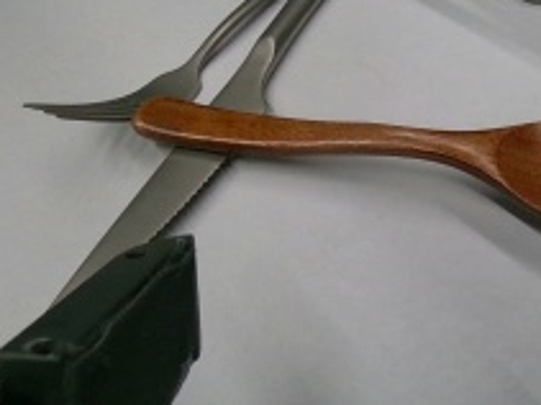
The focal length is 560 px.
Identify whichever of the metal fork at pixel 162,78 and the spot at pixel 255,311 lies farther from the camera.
the metal fork at pixel 162,78

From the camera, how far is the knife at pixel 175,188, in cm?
17.8 cm

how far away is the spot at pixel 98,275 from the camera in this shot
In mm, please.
82 mm

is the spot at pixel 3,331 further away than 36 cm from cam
no

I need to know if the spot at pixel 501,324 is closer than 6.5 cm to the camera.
no

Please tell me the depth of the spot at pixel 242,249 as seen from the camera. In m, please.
0.164 m

